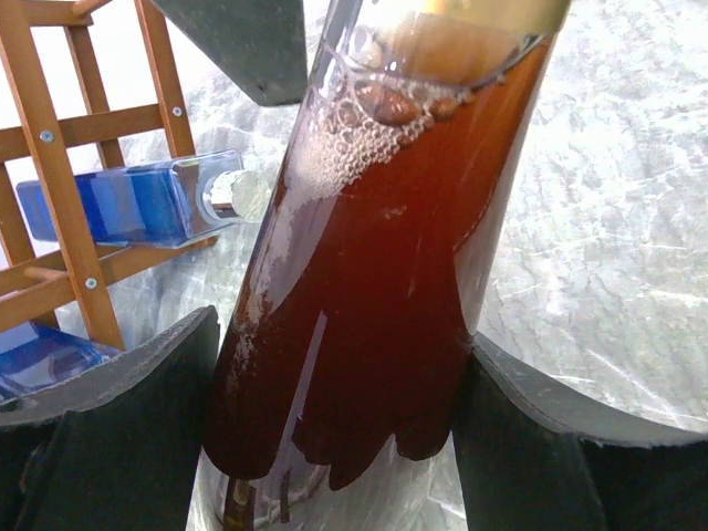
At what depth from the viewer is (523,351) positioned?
24.4 centimetres

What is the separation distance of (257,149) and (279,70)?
36.9cm

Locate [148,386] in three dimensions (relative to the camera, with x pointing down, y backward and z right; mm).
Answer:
(23, -88, -38)

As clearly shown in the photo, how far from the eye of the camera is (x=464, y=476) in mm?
113

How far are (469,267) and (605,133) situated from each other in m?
0.227

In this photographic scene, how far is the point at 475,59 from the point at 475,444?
76 millimetres

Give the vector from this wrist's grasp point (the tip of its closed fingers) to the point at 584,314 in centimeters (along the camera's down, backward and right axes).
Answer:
(0.6, -8.6, 12.0)

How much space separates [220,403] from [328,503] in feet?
0.107

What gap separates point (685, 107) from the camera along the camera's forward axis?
0.253 metres

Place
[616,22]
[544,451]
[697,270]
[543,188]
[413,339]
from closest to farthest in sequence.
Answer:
[544,451] → [413,339] → [697,270] → [543,188] → [616,22]

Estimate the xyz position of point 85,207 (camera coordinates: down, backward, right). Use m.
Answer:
(-0.046, -0.377, -0.213)

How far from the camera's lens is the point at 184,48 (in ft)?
2.023

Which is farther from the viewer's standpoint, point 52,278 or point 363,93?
point 52,278

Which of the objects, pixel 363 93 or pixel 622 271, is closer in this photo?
pixel 363 93

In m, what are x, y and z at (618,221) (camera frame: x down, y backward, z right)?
(-0.023, -0.246, 0.137)

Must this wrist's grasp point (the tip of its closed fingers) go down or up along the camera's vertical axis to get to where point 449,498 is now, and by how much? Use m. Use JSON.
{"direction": "down", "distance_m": 0.096}

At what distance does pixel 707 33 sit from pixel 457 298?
0.278 m

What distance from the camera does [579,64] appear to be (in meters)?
0.302

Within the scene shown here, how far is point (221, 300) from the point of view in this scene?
39.3 cm

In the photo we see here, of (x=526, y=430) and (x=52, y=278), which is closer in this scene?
(x=526, y=430)

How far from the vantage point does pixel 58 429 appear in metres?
0.062

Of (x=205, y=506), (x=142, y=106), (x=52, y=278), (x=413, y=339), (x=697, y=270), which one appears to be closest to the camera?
(x=413, y=339)

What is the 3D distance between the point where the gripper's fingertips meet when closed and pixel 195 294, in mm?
298

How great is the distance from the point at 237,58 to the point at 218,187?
20.8 centimetres

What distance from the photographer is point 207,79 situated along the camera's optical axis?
23.45 inches

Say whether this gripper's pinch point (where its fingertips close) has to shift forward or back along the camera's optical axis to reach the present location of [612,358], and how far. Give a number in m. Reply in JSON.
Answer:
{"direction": "forward", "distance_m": 0.071}

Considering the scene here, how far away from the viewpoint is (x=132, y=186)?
14.44 inches
